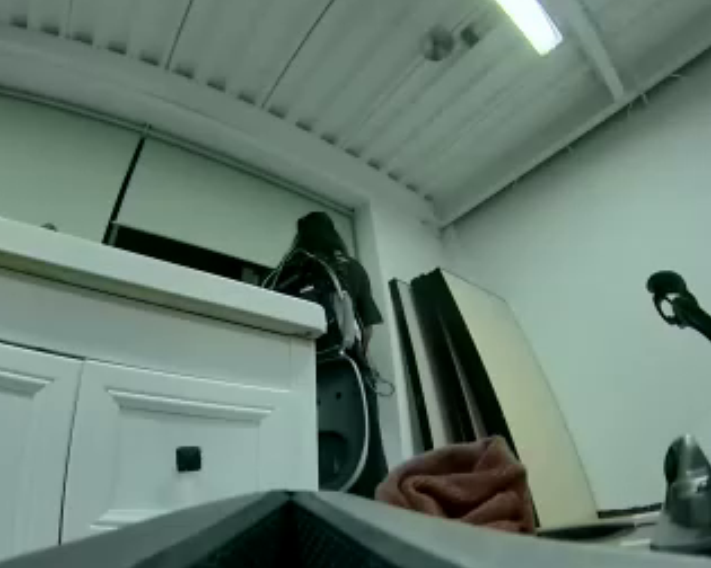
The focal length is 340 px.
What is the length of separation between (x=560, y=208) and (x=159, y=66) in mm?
3066

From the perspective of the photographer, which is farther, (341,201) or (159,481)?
(341,201)

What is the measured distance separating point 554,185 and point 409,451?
2315mm

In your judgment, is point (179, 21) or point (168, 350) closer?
point (168, 350)

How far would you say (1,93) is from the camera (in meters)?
1.32

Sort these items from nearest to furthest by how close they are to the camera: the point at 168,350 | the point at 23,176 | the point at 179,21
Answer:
the point at 168,350, the point at 23,176, the point at 179,21

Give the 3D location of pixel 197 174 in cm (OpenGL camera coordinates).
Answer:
(-101.7, 75.4, -205.9)

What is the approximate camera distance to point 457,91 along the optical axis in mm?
2277

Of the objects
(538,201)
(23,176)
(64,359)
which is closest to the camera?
(64,359)

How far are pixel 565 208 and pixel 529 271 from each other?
56.6 cm

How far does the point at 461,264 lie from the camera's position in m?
3.06

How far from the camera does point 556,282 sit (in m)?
2.47

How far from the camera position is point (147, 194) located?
1747mm

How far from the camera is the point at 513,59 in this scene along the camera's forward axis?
208.0cm

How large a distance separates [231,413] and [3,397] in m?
0.29

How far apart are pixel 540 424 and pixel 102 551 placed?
2.31 meters

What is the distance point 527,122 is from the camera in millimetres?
2515

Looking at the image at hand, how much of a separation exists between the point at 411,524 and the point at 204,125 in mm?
2480

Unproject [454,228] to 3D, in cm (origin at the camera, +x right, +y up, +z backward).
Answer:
(92.8, 51.7, -321.3)

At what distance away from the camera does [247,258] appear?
202.7 centimetres

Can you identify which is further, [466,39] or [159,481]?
[466,39]

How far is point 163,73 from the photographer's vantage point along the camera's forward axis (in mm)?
1876

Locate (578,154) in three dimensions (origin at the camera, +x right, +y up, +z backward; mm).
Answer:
(1808, 1047, -2548)
